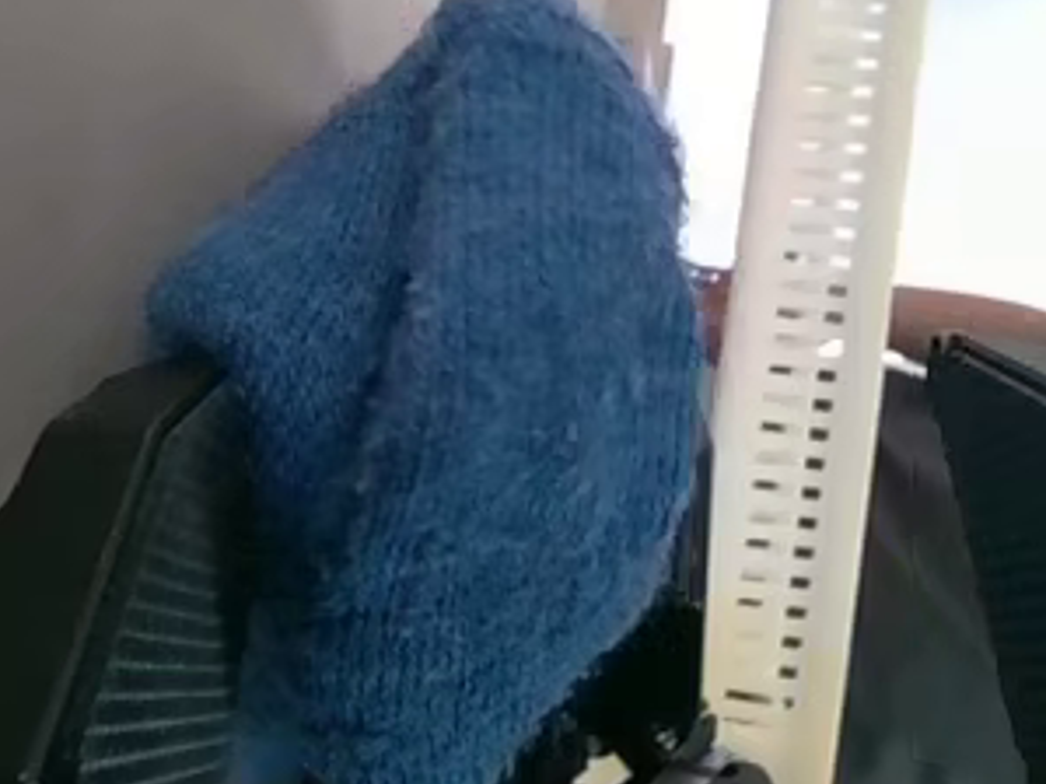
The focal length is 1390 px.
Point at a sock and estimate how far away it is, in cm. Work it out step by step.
Position in the image: (446, 435)
Edge pixels: (236, 204), (639, 617)
Size in the image = sqrt((639 - 236)^2 + (617 - 204)^2) = 577 px
Physical size ≈ 4.4 cm
Distance from the camera = focal length * physical size / size in the image = 1390 * 4.4 / 577 = 10.6 cm
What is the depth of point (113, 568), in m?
0.072
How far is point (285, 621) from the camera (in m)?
0.101
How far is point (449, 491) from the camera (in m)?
0.098
